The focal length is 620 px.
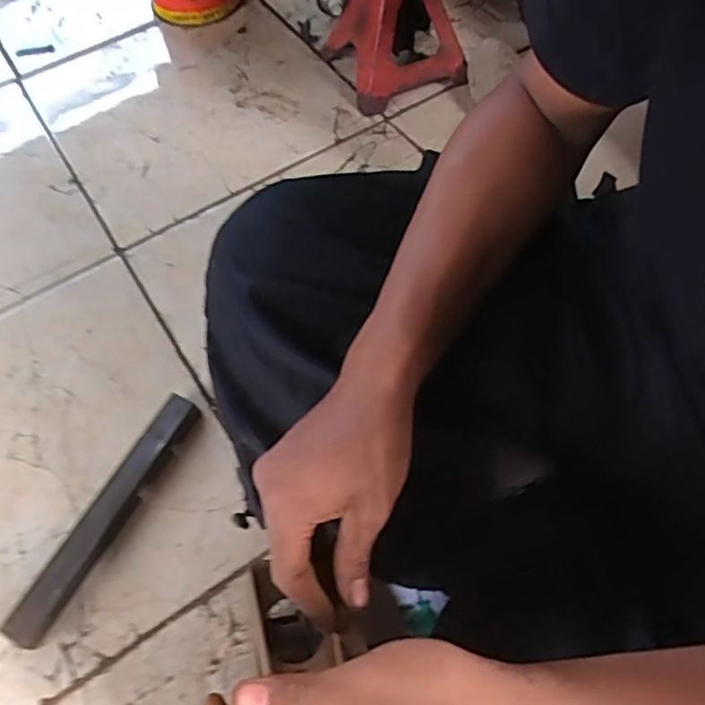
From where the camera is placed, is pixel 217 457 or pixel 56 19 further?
pixel 56 19

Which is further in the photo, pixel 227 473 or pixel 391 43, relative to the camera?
pixel 391 43

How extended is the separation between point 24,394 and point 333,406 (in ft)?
1.410

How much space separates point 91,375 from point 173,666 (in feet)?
0.973

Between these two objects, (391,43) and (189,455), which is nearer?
(189,455)

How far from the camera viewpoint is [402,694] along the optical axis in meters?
0.287

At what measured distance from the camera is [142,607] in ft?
1.820

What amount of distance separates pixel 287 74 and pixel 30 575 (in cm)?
69.8

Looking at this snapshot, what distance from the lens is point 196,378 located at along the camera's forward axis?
26.19 inches

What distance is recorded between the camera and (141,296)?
70.8cm

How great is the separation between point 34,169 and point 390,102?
1.579 feet

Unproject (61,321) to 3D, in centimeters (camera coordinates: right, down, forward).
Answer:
(-32.7, -3.6, 68.5)

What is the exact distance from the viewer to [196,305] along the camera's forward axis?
711 mm

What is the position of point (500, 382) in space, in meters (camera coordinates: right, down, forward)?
(0.109, 0.022, 0.462)

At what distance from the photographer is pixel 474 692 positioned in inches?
11.58

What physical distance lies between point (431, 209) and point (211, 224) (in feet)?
1.373

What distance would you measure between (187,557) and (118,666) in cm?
9.9

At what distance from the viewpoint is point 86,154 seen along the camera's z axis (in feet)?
2.626

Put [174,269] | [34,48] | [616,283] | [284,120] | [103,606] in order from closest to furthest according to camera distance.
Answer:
[616,283] < [103,606] < [174,269] < [284,120] < [34,48]

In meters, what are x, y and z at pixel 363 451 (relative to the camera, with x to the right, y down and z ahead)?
(0.006, 0.056, 0.358)

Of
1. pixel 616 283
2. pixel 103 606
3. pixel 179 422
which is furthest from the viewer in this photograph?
pixel 179 422

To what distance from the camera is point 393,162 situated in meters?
0.779

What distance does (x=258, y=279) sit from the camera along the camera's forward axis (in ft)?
1.373
